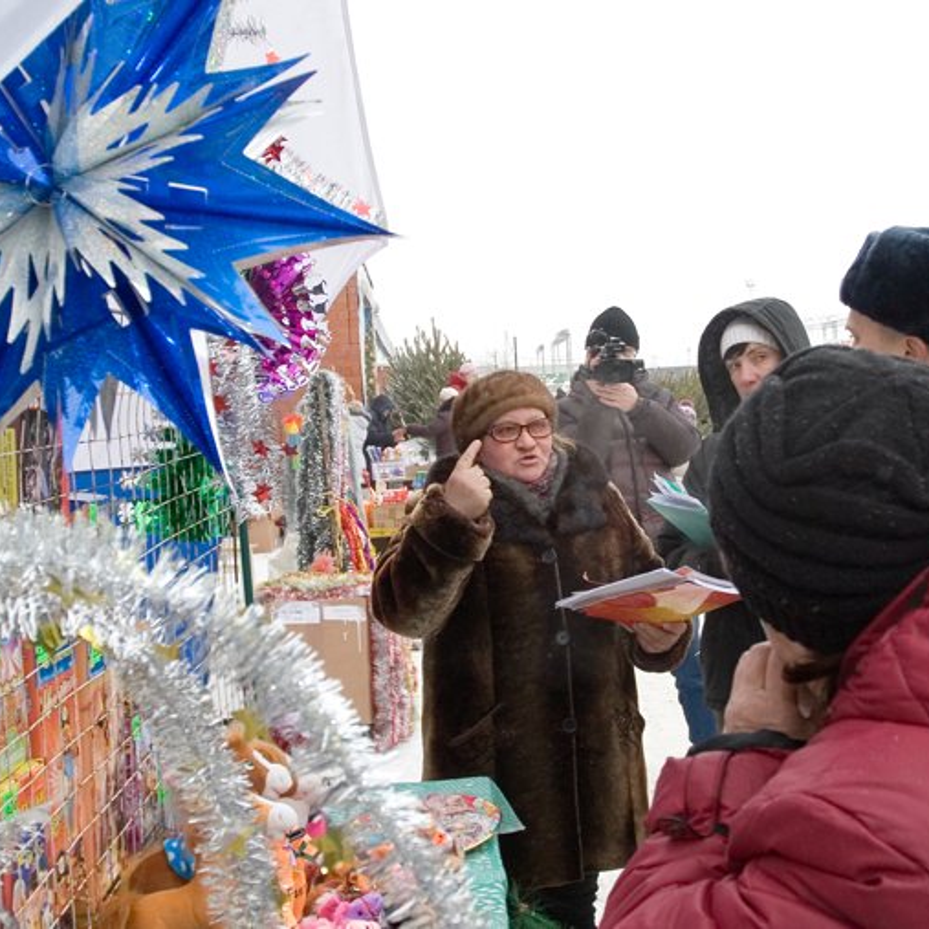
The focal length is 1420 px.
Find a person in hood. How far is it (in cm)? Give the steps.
Position in the image: (726, 385)
Edge pixels: (697, 741), (748, 301)
Apparent size = √((748 - 697)² + (741 - 301)²) = 443 px
Real size ≈ 107.8 cm
Distance from the camera = focal length × real size / apparent size = 1420 × 107.8 / 443 = 345.5 cm
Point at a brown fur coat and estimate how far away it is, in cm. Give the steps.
Position in the image: (530, 666)
Edge pixels: (453, 460), (578, 878)
Apparent size = √((578 - 453)² + (878 - 460)²) = 436 px
Real size ≈ 101.3 cm
Distance from the camera = focal length × real size / apparent size = 1420 × 101.3 / 436 = 329.9 cm
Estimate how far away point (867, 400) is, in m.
1.690
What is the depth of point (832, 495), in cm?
166.0
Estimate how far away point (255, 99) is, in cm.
194.7
